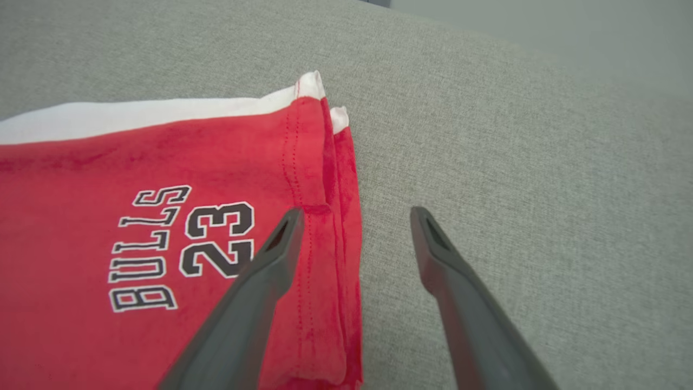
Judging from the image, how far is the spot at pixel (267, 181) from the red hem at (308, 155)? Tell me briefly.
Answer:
Between the spot at pixel (267, 181) and the red hem at (308, 155), the distance is 3 cm.
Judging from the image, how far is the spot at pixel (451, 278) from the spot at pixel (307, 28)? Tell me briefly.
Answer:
Between the spot at pixel (451, 278) and the spot at pixel (307, 28), the distance is 22 cm.
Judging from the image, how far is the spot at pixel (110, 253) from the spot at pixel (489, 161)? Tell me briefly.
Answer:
Between the spot at pixel (110, 253) and the spot at pixel (489, 161), the distance is 21 cm.
